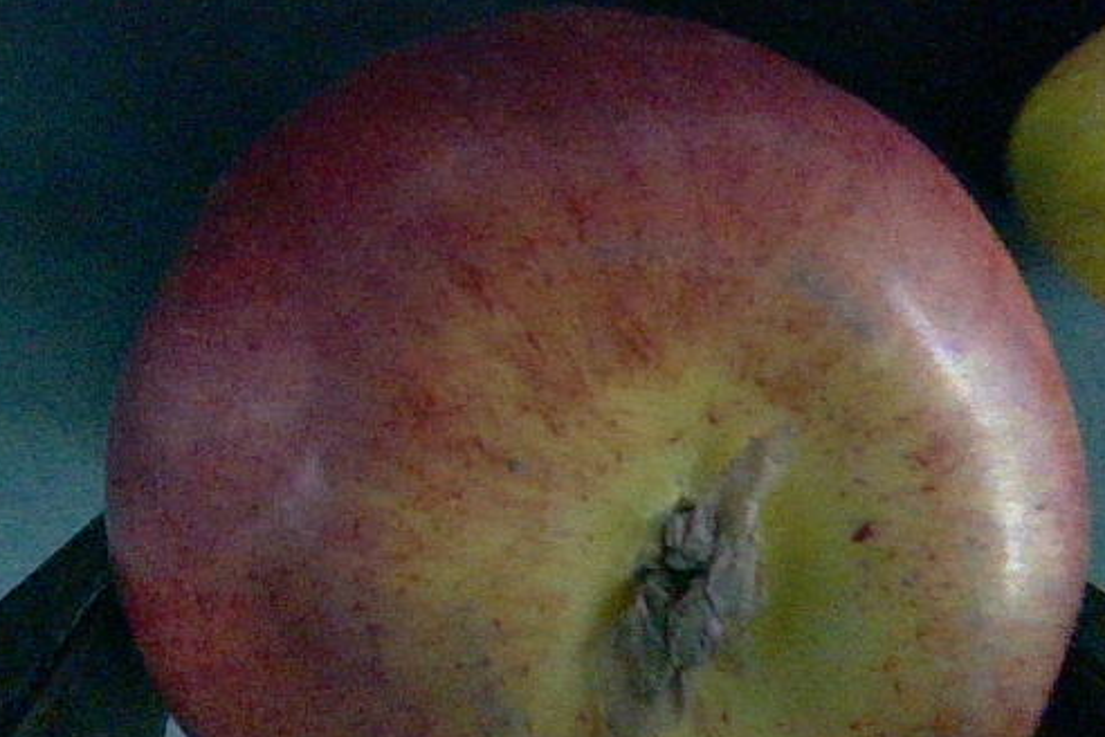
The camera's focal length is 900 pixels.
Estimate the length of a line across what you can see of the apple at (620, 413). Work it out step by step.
True size ≈ 6.9 cm
Opposite edges: (115, 413), (1072, 413)
Size in the image = 1072 − 115 = 957 px
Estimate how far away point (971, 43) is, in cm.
12.8
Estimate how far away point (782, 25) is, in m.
0.125
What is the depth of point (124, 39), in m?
0.115
